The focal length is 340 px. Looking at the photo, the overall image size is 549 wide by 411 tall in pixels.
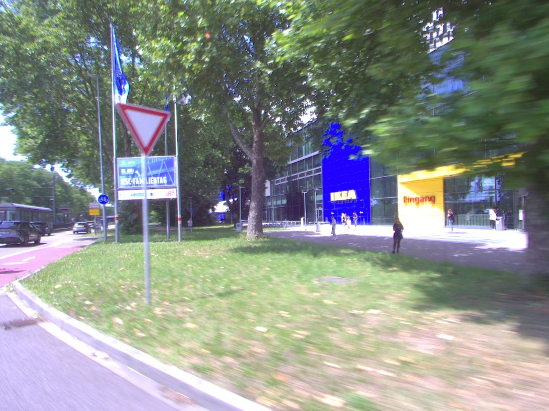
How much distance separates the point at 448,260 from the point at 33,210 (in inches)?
1932

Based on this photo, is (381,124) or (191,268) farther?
(191,268)

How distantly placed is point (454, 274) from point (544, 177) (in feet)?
12.7

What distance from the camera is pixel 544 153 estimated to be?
4.50 metres

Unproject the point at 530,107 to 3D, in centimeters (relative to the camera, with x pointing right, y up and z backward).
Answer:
(278, 102, -357)

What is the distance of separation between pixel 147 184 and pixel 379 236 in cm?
1583

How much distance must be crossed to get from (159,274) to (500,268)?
10.7 m

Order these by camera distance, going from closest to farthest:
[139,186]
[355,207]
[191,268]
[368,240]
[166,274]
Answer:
[166,274] < [191,268] < [139,186] < [368,240] < [355,207]

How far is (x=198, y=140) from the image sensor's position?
23175mm

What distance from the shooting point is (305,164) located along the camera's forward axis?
176 ft

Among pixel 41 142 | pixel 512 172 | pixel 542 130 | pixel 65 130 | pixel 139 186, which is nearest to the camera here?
pixel 542 130

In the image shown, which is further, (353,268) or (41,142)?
(41,142)

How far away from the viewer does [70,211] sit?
6888 cm

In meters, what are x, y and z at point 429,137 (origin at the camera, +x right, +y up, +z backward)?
(1.93, 0.81, -4.13)

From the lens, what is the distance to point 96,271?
27.2 feet

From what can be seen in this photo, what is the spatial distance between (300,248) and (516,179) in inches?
338

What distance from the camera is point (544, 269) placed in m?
4.71

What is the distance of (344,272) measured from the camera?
7.71m

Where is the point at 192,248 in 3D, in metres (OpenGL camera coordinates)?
(-3.11, -1.58, -12.90)

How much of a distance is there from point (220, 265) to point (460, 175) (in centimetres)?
577

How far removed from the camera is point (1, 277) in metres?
8.88

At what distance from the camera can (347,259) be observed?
9.95 metres

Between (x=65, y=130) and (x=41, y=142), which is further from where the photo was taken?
(x=65, y=130)
